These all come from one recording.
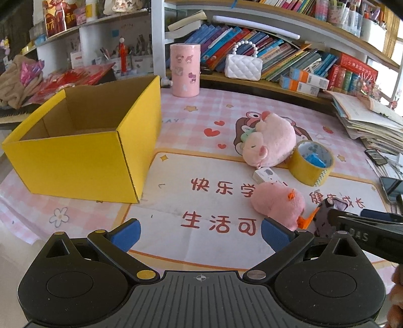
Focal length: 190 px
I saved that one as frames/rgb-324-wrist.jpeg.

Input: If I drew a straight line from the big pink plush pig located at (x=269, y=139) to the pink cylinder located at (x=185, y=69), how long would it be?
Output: 34.1 cm
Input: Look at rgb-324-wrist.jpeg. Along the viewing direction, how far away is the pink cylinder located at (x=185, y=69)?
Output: 47.3 cm
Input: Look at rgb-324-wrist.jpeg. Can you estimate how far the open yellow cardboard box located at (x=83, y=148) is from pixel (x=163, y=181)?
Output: 13.5 cm
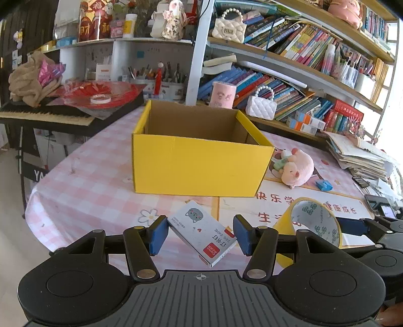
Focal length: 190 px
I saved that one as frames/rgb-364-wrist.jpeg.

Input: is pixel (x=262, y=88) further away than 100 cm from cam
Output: No
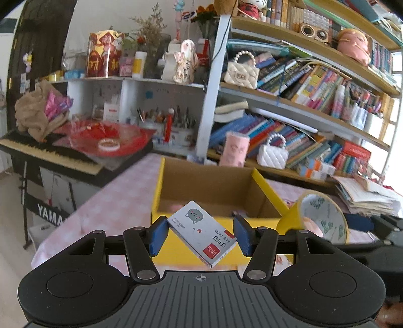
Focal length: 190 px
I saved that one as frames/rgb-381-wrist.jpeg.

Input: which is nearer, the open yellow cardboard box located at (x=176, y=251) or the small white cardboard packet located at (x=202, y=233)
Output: The small white cardboard packet
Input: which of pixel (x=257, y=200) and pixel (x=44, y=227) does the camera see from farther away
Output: Pixel (x=44, y=227)
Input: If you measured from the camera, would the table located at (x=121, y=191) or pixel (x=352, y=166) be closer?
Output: The table located at (x=121, y=191)
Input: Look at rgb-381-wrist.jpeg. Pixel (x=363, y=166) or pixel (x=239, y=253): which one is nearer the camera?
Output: Pixel (x=239, y=253)
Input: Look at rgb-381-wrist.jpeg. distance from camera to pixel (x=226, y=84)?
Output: 65.1 cm
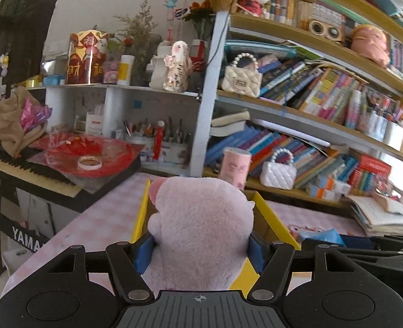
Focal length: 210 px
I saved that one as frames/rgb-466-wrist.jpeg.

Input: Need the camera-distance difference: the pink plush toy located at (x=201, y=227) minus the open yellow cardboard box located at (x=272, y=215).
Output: -24.9 cm
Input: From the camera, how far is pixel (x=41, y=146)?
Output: 65.7 cm
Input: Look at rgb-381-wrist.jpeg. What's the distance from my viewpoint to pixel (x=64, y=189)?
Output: 101.9 cm
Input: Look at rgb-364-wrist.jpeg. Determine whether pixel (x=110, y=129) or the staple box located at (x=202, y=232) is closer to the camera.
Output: The staple box located at (x=202, y=232)
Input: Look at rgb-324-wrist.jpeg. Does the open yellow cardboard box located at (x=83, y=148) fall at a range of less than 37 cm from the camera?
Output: Yes
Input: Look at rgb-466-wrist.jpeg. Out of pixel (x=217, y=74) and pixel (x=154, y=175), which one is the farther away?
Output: Pixel (x=154, y=175)
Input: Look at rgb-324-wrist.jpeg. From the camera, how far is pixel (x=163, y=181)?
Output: 29.0 cm
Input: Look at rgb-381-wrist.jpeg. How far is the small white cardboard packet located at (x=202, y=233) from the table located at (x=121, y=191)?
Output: 41.2 cm
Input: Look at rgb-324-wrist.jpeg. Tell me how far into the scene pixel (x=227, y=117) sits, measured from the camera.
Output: 44.8 cm
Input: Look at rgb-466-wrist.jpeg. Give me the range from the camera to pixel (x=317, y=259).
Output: 7.5 cm
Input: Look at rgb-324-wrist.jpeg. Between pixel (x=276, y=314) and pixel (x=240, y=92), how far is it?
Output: 67.8 cm
